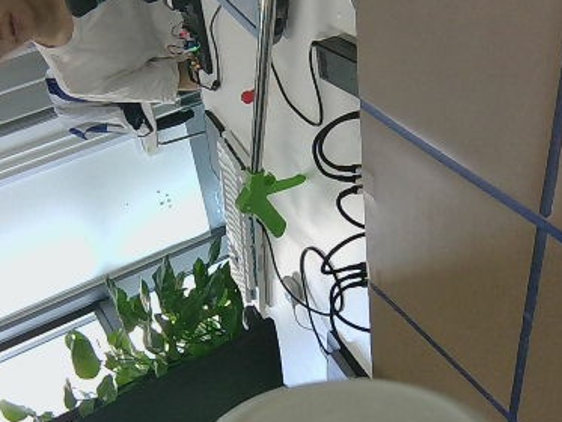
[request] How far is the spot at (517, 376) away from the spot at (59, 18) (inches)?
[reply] 46.5in.
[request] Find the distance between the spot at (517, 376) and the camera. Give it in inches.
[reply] 24.7in.
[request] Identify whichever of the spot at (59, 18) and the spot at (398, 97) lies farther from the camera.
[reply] The spot at (59, 18).
